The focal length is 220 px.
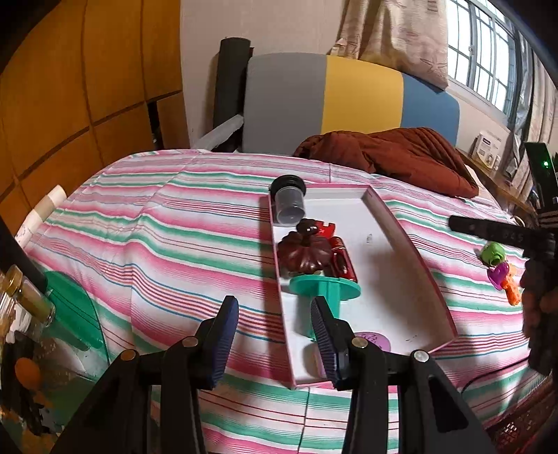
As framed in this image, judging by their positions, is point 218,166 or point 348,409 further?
point 218,166

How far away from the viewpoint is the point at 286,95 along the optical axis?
2.656 ft

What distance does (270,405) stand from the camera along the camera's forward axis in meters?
0.150

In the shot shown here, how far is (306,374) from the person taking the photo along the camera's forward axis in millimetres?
171

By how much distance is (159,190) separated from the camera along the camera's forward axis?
39.1cm

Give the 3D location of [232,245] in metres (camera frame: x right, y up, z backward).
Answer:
(-0.057, -0.002, -0.292)

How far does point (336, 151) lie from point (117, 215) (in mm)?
511

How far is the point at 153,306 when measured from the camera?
218 mm

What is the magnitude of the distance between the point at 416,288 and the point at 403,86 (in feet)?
3.268

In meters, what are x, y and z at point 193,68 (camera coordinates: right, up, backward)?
(-0.506, 1.095, -0.932)

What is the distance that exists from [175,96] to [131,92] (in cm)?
39.9

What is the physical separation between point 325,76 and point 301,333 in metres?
1.010

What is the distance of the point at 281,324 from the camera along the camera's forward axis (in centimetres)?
21.1

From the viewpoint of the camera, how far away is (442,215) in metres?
0.369

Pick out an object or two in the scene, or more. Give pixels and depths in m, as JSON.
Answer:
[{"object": "shallow white tray", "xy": [401, 265], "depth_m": 0.260}, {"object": "teal disc", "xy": [323, 284], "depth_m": 0.202}, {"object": "striped bed", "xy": [174, 244], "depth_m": 0.293}]

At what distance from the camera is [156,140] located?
0.971 m

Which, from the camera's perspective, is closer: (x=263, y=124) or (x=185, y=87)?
(x=263, y=124)

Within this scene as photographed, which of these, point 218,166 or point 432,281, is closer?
point 432,281
